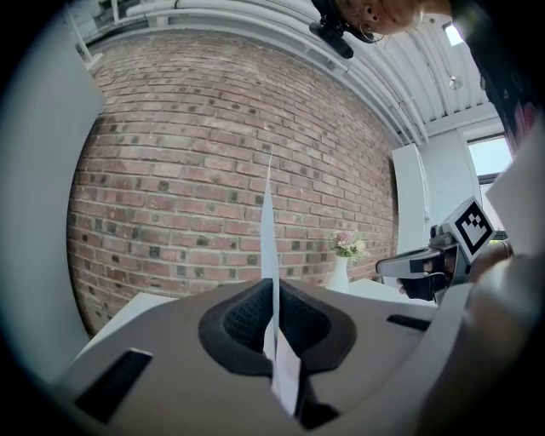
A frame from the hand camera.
point (313, 198) or point (195, 123) nearer camera ... point (195, 123)
point (216, 215) distance to camera (m) ... 0.456
point (207, 183) distance to camera (m) ... 0.448
